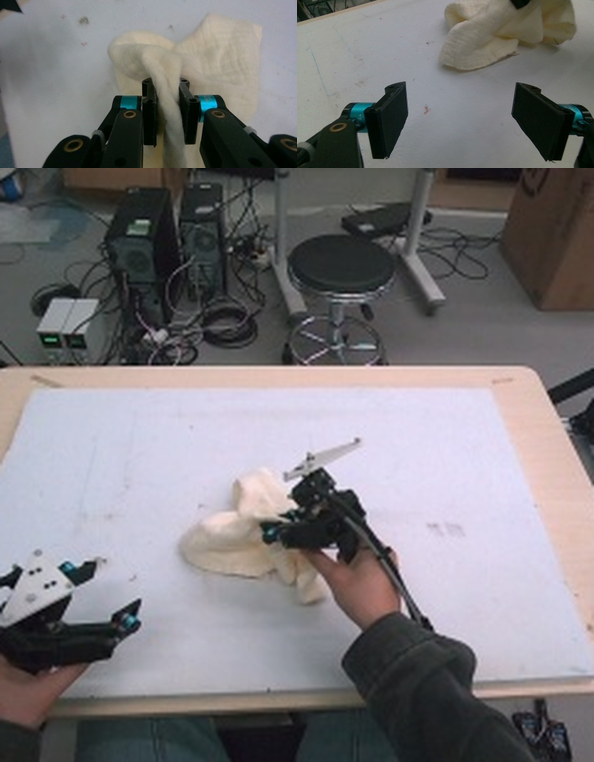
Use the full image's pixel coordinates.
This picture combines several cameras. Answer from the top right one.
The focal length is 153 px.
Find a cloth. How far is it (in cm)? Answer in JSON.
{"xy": [493, 38], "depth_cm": 23.3}
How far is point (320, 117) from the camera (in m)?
0.18
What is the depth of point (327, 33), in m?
0.31
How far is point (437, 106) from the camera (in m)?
0.18
